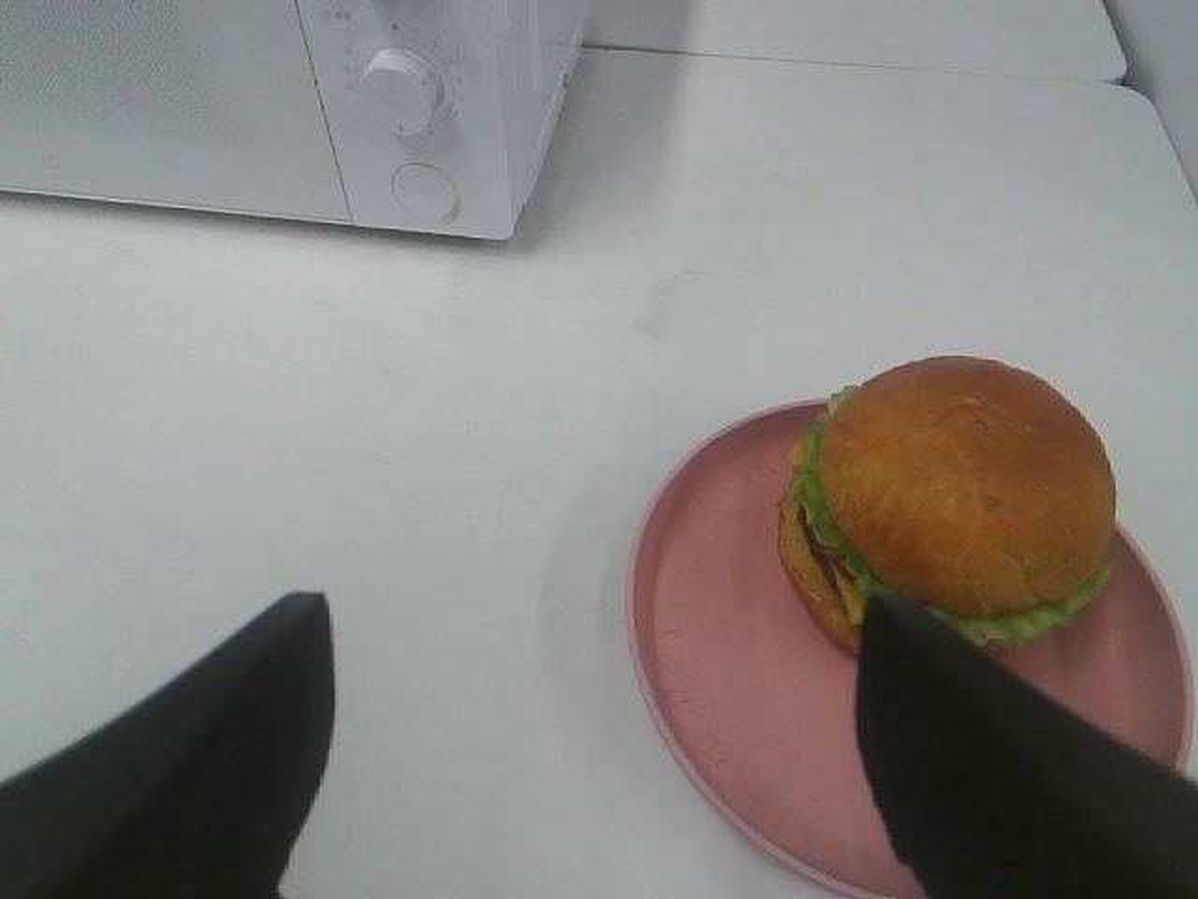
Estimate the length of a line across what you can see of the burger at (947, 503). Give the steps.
Actual size ~ 12.0 cm
Edge pixels: (780, 508), (1115, 500)
Size in pixels = sqrt((1115 - 780)**2 + (508 - 500)**2) = 335 px
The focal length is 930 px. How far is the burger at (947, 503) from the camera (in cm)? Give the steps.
Distance from the camera = focal length * actual size / size in pixels = 930 * 12.0 / 335 = 33.3 cm
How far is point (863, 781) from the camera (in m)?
0.339
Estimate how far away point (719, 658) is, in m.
0.370
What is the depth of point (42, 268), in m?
0.530
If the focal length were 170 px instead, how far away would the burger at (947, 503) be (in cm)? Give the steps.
Distance from the camera = focal length * actual size / size in pixels = 170 * 12.0 / 335 = 6.1 cm
